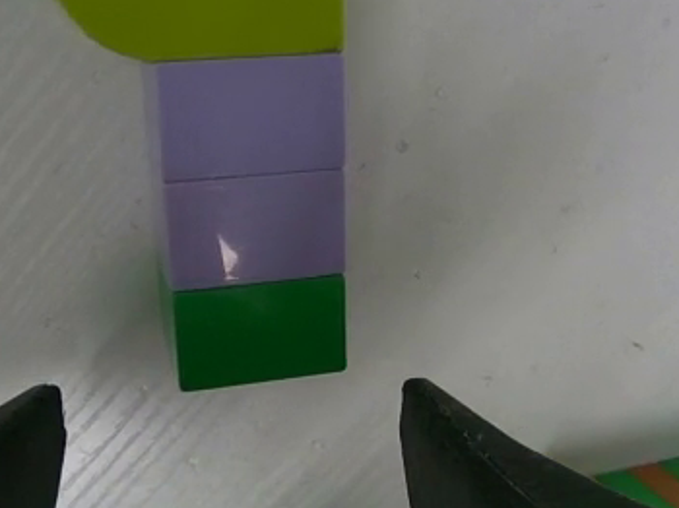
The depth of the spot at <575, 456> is 208 millimetres.
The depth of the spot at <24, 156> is 146 millimetres.
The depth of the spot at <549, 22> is 173 millimetres.
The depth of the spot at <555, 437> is 204 millimetres.
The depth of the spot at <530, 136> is 179 millimetres.
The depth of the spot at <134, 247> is 157 millimetres.
